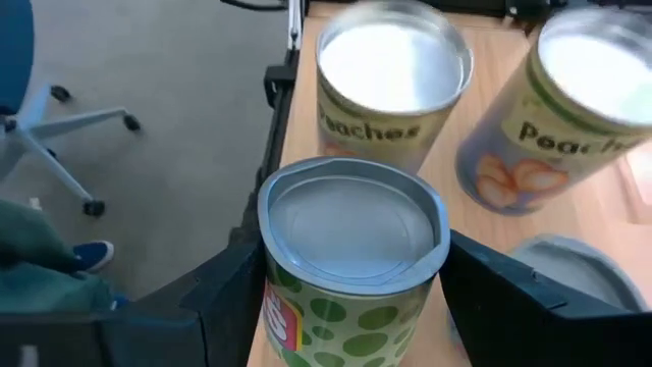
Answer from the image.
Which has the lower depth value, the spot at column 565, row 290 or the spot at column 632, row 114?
The spot at column 565, row 290
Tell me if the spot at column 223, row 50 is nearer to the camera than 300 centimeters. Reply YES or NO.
YES
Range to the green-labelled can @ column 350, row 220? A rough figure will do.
11 centimeters
